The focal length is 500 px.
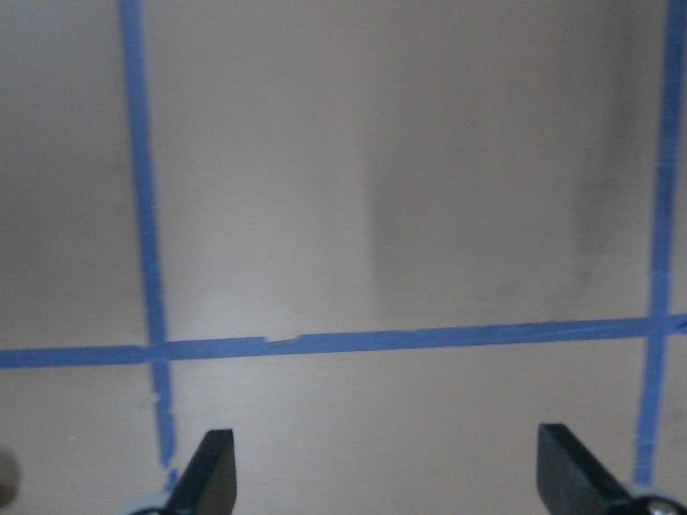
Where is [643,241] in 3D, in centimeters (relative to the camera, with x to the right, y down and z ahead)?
(14.0, -0.8, 23.4)

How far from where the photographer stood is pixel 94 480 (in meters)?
0.262

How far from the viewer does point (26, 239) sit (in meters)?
0.240

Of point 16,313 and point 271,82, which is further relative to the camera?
point 16,313

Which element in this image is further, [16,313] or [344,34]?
[16,313]

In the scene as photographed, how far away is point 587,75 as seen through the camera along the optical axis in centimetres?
22.1

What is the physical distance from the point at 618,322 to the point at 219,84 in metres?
0.219

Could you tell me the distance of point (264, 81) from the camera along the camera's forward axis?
0.225 m

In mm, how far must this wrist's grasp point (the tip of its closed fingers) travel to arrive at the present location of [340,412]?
95

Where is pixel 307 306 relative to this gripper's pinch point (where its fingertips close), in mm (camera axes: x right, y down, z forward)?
(-30, -35, 83)

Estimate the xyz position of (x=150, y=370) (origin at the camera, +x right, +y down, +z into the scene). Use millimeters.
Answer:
(-98, 56, 250)

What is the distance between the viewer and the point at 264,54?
0.223 metres

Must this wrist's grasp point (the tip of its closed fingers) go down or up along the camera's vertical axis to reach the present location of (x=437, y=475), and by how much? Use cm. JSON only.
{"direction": "down", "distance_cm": 5.4}

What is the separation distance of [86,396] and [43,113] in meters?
0.140

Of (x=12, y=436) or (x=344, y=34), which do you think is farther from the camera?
(x=12, y=436)

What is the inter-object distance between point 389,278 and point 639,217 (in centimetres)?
12.0

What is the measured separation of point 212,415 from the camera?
25.4cm

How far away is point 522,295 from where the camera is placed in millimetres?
240

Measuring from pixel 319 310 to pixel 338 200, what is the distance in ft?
0.179

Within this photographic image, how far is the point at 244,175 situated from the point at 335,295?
71mm

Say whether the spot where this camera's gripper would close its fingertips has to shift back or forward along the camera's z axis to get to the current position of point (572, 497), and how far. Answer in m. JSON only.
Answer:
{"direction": "back", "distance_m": 0.038}

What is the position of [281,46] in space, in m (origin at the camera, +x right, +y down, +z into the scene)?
(-0.028, -0.095, 0.222)

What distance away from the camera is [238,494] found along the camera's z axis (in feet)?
0.859

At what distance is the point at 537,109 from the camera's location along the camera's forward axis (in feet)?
0.736

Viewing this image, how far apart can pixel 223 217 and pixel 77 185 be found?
70mm
